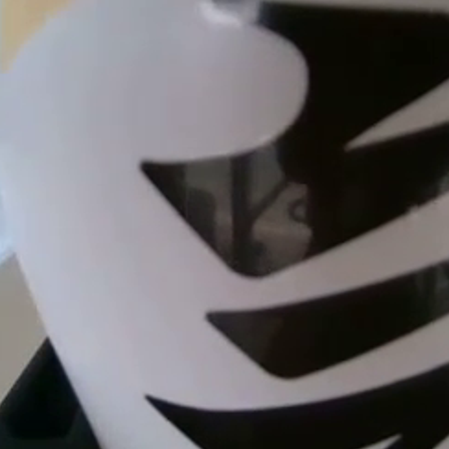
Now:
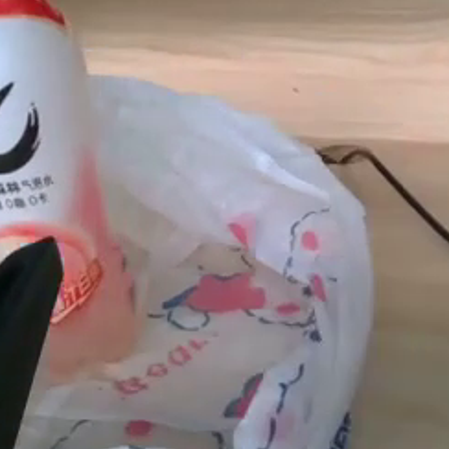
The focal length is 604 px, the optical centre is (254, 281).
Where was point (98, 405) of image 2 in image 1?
out of view
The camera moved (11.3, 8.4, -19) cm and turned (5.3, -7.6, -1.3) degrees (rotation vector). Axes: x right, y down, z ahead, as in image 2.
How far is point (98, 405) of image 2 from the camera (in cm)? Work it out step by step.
Same point in image 1: out of view, so can't triangulate
Depth ≈ 30.3 cm
